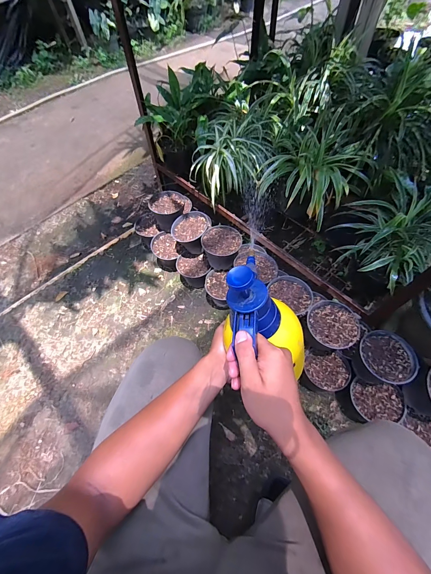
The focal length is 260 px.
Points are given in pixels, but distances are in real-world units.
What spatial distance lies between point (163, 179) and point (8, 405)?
3.243ft

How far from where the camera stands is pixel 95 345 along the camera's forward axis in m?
0.86

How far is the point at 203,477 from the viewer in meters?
0.43

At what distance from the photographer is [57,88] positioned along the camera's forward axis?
6.182ft

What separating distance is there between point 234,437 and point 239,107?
1063mm

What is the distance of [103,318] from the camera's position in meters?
0.91

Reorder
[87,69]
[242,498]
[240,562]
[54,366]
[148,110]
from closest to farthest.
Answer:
1. [240,562]
2. [242,498]
3. [54,366]
4. [148,110]
5. [87,69]

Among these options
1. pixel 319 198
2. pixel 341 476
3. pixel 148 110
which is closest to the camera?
pixel 341 476

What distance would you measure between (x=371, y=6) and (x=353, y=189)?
1.720 feet

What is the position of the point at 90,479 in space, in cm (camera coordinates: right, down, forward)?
(-15.8, 24.3, 32.9)

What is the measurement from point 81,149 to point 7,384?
48.40 inches

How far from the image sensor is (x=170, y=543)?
36.0 centimetres

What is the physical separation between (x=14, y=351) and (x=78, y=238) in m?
0.50

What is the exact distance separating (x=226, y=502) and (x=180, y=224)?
2.576 ft

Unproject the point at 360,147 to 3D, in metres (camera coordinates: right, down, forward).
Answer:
(0.429, -0.413, 0.773)

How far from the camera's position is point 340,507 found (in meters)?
0.26

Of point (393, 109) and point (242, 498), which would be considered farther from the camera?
point (393, 109)

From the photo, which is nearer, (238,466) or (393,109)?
(238,466)

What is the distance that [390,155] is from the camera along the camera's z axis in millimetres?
764

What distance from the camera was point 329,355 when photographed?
72.5cm

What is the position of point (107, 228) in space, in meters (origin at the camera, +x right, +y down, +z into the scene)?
(-0.468, -0.252, 1.129)

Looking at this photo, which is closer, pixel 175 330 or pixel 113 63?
pixel 175 330

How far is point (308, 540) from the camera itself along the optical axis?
1.059 ft
